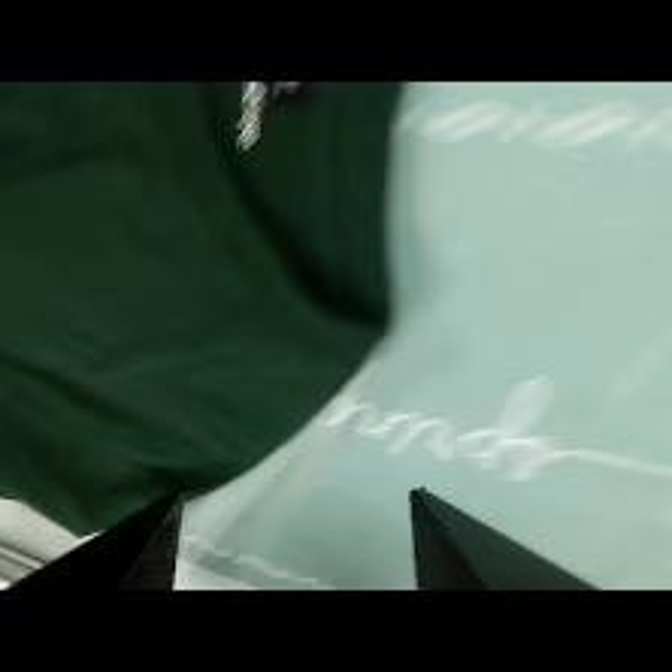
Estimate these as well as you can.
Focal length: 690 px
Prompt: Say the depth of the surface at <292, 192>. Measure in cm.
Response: 25.6 cm

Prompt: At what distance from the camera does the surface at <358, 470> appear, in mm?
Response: 298 mm

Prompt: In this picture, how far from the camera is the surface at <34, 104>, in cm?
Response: 28.9 cm

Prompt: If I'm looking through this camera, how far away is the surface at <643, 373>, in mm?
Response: 224 mm

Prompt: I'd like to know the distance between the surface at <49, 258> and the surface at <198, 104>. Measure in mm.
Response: 116 mm

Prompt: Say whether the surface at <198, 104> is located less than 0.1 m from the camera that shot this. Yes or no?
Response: no

